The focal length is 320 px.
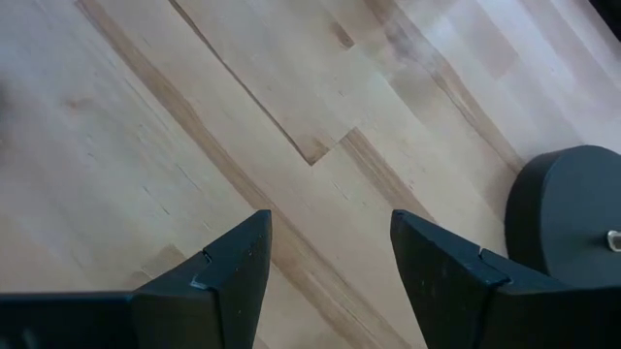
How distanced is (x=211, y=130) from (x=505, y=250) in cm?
22.4

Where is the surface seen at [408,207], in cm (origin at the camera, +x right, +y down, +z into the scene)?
(6.6, 2.3, 21.3)

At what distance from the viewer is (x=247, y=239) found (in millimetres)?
81

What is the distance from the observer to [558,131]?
0.276 metres

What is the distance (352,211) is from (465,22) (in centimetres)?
19.4

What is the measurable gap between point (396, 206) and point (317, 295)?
0.077 m

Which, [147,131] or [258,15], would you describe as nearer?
[147,131]

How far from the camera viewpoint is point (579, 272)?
0.711 ft

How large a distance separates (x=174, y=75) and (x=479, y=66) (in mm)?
235

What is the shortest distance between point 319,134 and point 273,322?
0.114 m

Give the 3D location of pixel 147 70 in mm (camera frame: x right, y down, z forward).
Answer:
(-91, -59, 177)

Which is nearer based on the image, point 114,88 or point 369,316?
point 114,88

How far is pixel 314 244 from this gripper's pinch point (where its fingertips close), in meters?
0.083

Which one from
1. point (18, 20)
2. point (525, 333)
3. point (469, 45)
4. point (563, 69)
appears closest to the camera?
point (525, 333)

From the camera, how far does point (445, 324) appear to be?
2.92 inches

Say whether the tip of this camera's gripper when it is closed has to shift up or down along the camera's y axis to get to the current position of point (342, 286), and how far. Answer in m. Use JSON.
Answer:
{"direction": "down", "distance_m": 0.049}

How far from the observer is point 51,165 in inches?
6.06

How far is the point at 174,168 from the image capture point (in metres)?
0.172

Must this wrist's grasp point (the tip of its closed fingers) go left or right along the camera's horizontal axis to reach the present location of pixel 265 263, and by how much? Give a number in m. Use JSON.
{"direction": "left", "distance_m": 0.024}

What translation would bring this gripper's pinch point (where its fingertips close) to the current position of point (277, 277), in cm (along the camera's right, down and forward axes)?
(-2.8, 4.0, 6.9)

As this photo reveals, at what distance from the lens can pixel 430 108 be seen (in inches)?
9.25

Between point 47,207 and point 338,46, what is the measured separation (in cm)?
19.3

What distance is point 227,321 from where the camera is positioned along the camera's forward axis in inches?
2.50

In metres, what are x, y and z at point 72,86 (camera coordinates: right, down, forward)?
(-0.124, -0.046, 0.163)

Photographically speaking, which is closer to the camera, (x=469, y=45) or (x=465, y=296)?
(x=465, y=296)

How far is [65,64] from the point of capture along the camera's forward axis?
164mm

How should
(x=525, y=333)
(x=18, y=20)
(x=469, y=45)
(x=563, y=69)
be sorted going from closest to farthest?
(x=525, y=333) < (x=18, y=20) < (x=469, y=45) < (x=563, y=69)
